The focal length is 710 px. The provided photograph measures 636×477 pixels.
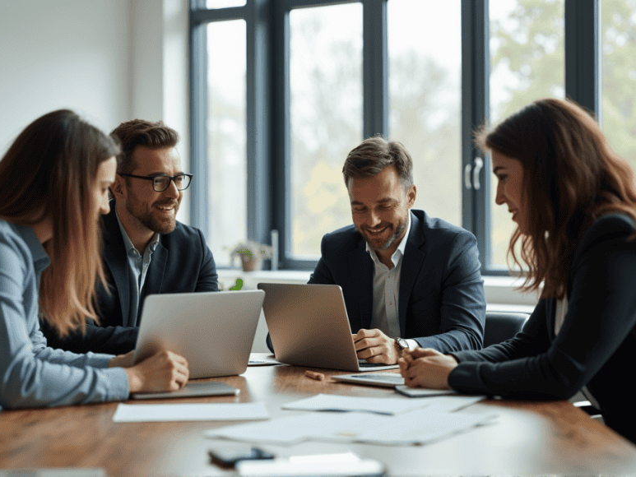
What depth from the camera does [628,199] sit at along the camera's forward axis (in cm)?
166

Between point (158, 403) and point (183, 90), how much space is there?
367 cm

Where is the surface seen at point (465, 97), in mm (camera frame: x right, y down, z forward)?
(851, -816, 4163)

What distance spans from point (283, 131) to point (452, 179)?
48.4 inches

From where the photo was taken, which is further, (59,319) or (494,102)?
(494,102)

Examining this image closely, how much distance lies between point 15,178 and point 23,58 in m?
2.77

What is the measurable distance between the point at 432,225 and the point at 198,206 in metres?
2.65

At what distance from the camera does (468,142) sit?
415 cm

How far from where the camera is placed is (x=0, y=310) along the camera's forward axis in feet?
4.64

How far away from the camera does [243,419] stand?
1.38 metres

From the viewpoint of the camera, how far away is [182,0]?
4.85 m

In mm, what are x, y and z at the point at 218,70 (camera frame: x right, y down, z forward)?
(-688, -1163, 4917)

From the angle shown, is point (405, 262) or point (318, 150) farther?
point (318, 150)

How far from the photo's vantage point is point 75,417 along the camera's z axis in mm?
1385

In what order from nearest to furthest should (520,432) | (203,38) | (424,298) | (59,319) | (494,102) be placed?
1. (520,432)
2. (59,319)
3. (424,298)
4. (494,102)
5. (203,38)

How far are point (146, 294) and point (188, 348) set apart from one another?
30.1 inches

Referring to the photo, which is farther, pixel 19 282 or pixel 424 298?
pixel 424 298

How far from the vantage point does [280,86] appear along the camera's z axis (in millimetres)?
4826

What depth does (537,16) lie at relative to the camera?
402 cm

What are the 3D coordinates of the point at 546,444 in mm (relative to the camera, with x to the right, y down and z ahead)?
(379, 342, 1199)

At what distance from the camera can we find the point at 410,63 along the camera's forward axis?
441 cm

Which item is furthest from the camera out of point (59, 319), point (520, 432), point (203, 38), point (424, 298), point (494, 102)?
point (203, 38)

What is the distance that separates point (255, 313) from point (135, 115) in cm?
327
